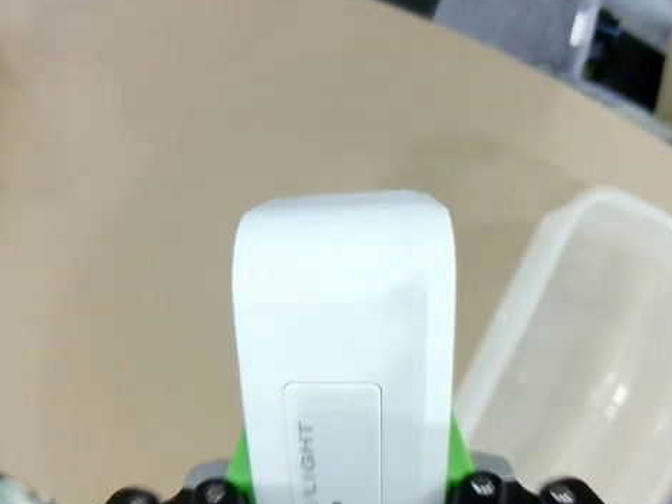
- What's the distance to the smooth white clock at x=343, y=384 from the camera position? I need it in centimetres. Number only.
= 9.9
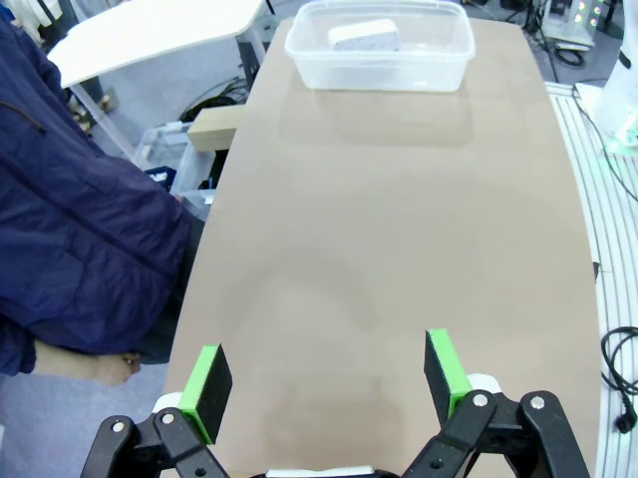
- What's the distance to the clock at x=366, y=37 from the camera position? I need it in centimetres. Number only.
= 60.2
